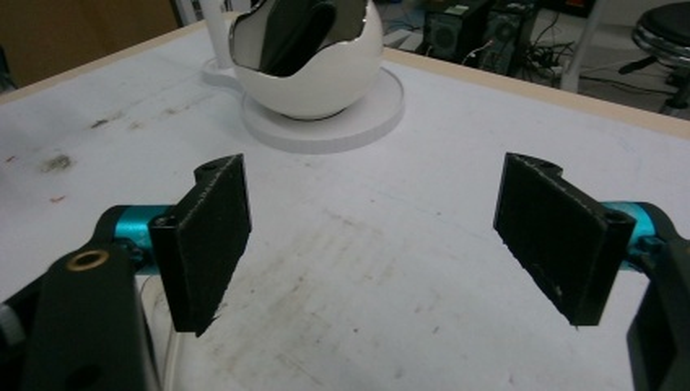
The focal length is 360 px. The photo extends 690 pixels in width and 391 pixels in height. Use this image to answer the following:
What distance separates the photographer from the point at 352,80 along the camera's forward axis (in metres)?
0.289

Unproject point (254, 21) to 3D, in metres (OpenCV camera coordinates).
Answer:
(-0.085, -0.163, 0.331)

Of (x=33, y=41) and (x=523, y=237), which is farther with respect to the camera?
(x=33, y=41)

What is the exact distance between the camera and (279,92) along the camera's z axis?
0.284 m

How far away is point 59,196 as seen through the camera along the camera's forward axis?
28.9 centimetres

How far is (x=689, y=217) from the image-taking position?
0.241 metres

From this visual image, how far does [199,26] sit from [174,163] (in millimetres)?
419

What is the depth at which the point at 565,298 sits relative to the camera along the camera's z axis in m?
0.082

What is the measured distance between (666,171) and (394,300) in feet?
0.806

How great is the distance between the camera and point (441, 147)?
12.24 inches

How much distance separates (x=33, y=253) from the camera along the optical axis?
0.247 meters

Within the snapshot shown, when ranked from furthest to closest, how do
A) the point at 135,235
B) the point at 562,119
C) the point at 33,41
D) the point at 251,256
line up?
1. the point at 33,41
2. the point at 562,119
3. the point at 251,256
4. the point at 135,235

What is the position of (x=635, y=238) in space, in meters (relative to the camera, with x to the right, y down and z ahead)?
(0.065, 0.010, 0.079)

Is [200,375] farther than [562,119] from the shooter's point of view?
No

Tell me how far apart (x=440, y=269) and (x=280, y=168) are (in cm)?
15.5

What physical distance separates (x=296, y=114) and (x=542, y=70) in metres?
1.813

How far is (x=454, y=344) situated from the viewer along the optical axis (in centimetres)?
18.7
